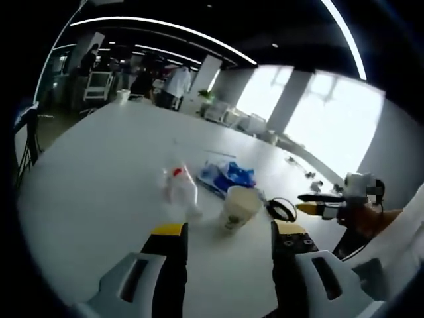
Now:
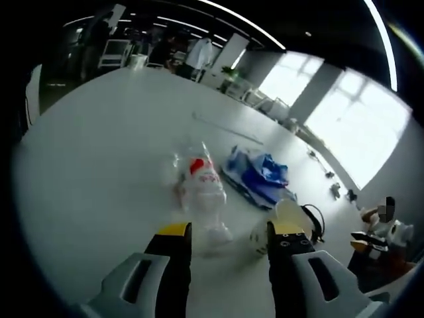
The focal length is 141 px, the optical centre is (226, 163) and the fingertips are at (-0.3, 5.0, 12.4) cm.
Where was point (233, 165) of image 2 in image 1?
[206, 173]
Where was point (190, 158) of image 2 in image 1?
[173, 168]
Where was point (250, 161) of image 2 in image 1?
[219, 170]
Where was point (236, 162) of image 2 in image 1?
[209, 171]
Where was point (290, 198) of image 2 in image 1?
[258, 193]
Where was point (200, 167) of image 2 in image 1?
[178, 174]
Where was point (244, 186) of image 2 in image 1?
[215, 187]
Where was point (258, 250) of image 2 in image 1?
[225, 226]
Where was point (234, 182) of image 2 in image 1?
[207, 184]
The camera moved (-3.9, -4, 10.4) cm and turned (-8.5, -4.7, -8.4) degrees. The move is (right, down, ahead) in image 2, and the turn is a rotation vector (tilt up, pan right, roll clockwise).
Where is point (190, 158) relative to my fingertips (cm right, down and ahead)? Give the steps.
Match in image 1: (173, 168)
Lens distortion: small
With the camera's turn undone = (173, 168) rotated by (8.5, 4.7, 8.4) degrees = (187, 140)
Parallax in y = 140 - 158 = -18 px
Pixels from centre = 140 - 163 = -23 px
Depth = (focal length * move down - pixels from centre * move ahead) / parallax = (141 * (-4) - (-23) * 10.4) / (-18) = (-564 - (-239.2)) / (-18) = -324.8 / (-18) = 18.0 cm
Right of the camera = (x - centre x) * depth / focal length = (190 - 226) * 18.0 / 141 = -4.6 cm
Down from the camera = (y - centre y) * depth / focal length = (158 - 163) * 18.0 / 141 = -0.6 cm
Offset = (right, down, depth) - fingertips = (-4.6, -0.6, 18.0) - (-0.3, 5.0, 12.4) = (-4.3, -5.6, 5.6) cm
Between the fingers? no
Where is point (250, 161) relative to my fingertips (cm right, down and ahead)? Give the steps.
Match in image 1: (219, 170)
Lens distortion: small
With the camera's turn undone = (219, 170) rotated by (8.5, 4.7, 8.4) degrees = (231, 149)
Parallax in x = 231 - 250 = -19 px
Pixels from centre = 231 - 226 = 5 px
Depth = (focal length * move right - pixels from centre * move ahead) / parallax = (141 * (-3.9) - 5 * 10.4) / (-19) = (-549.9 - 52) / (-19) = -601.9 / (-19) = 31.7 cm
Right of the camera = (x - centre x) * depth / focal length = (250 - 226) * 31.7 / 141 = 5.4 cm
Down from the camera = (y - centre y) * depth / focal length = (161 - 163) * 31.7 / 141 = -0.4 cm
Offset = (right, down, depth) - fingertips = (5.4, -0.4, 31.7) - (-0.3, 5.0, 12.4) = (5.7, -5.4, 19.3) cm
Between the fingers? no
